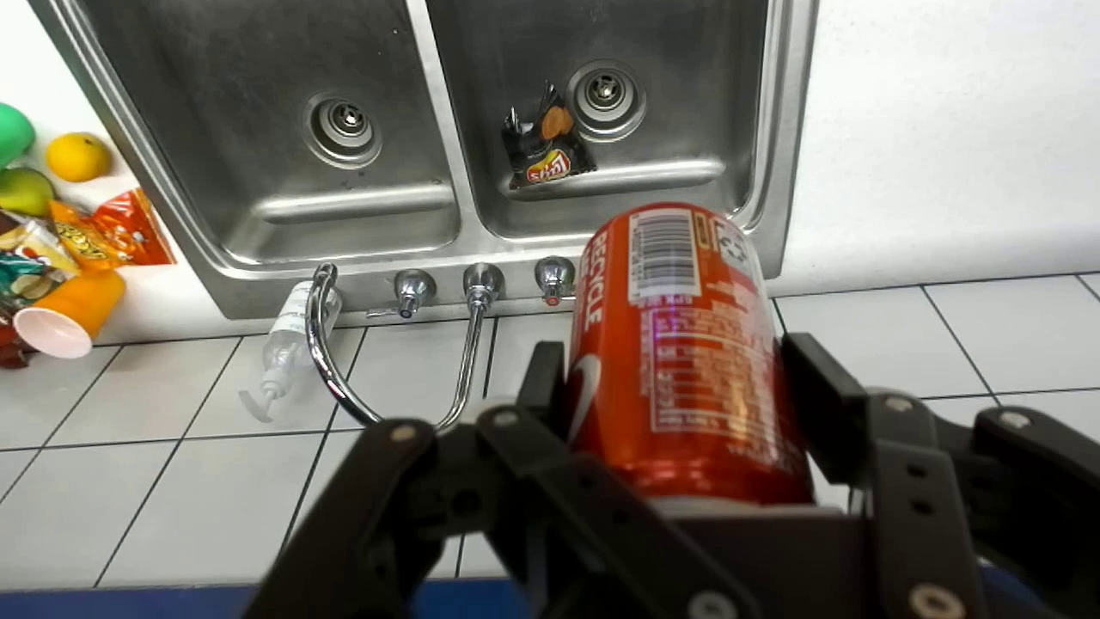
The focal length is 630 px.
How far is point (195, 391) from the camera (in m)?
0.902
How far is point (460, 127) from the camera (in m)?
0.765
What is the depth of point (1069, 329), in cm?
79.6
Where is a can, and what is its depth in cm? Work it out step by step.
Location: (679, 344)
Edge pixels: (574, 390), (775, 343)
Span in the image = sqrt((775 - 574)**2 + (390 - 343)**2) = 206 px
Actual span ~ 4.9 cm
Depth = focal length * actual span / span in the image = 630 * 4.9 / 206 = 15.0 cm
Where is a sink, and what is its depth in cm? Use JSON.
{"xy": [443, 113], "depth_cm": 74.7}
